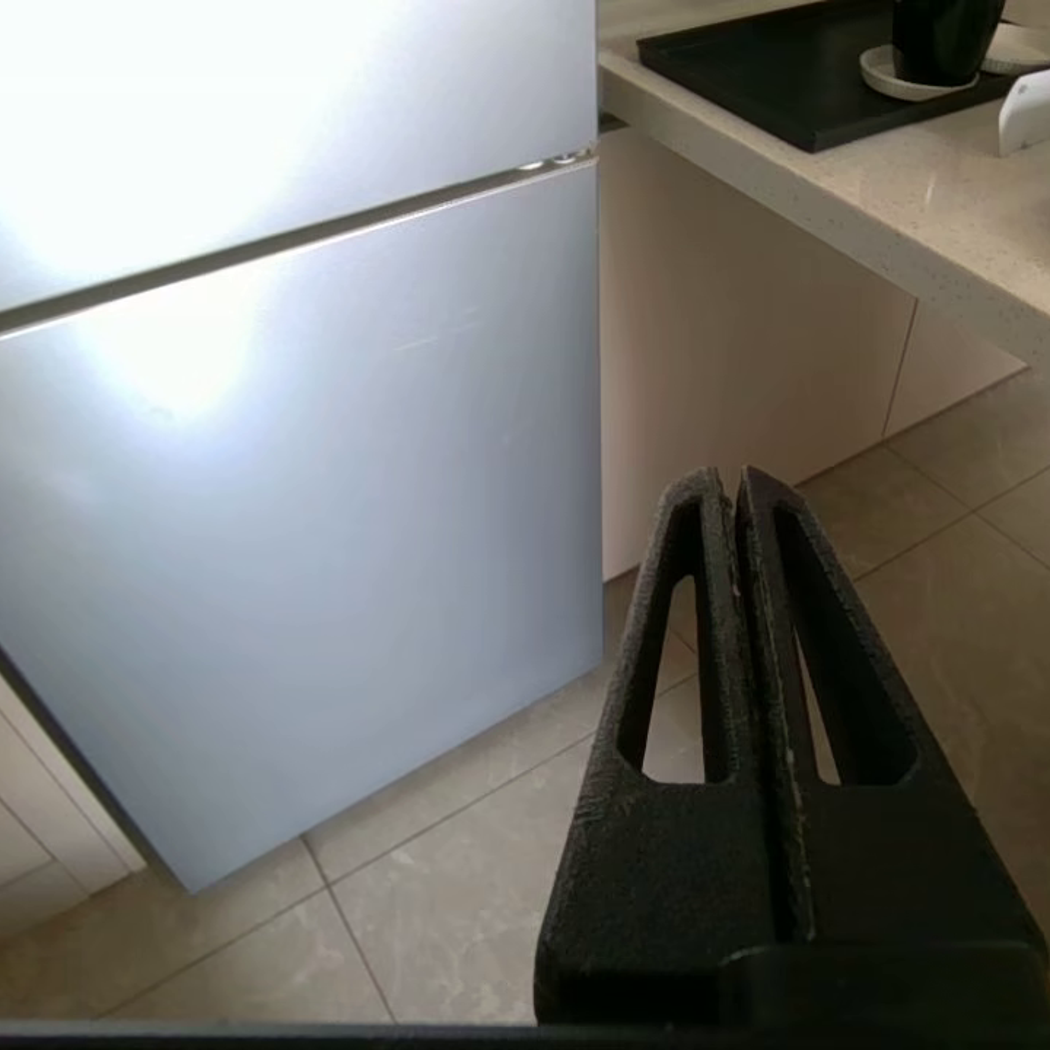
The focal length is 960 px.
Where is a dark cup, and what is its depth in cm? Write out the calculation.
Position in the image: (935, 45)
Edges: (893, 43), (989, 43)
Size in the image = 989 - 893 = 96 px
Physical size ≈ 7.8 cm
Depth = focal length · physical size / size in the image = 960 · 7.8 / 96 = 78.0 cm
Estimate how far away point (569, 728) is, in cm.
133.2
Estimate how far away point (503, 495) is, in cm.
104.4
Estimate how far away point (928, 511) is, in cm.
166.0
